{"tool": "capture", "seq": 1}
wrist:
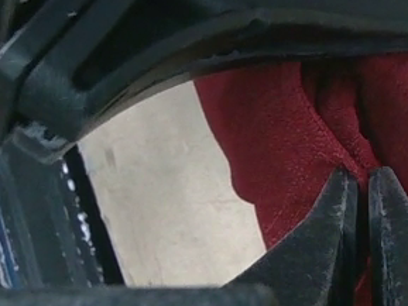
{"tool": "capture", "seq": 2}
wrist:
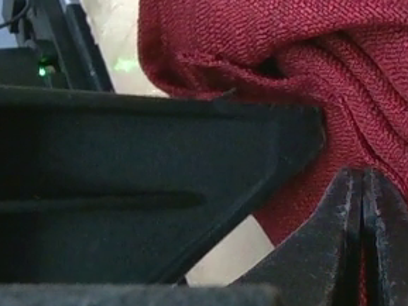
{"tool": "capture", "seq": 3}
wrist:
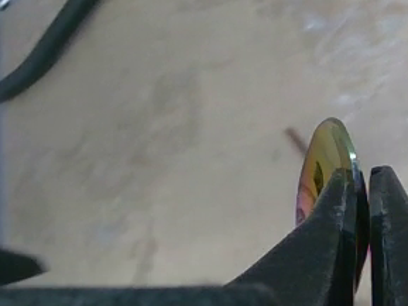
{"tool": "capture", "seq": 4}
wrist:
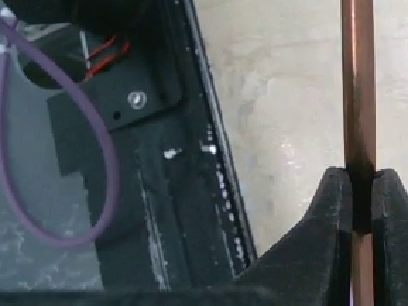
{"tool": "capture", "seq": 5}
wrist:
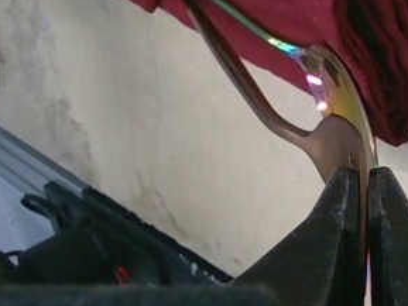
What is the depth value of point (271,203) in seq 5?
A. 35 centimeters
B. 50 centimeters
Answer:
A
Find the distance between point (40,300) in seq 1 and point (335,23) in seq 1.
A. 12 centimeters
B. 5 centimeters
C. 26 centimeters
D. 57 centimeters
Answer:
A
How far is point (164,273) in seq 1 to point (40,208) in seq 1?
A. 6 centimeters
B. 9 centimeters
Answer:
B
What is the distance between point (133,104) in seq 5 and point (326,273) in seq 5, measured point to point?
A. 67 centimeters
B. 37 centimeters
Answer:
B
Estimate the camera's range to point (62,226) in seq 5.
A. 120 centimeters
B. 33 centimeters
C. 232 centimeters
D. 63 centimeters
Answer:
D
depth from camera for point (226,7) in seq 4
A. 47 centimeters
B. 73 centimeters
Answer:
A
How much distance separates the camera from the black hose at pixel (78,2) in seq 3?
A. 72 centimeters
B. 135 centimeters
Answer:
A
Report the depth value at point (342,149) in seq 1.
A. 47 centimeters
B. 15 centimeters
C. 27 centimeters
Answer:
B
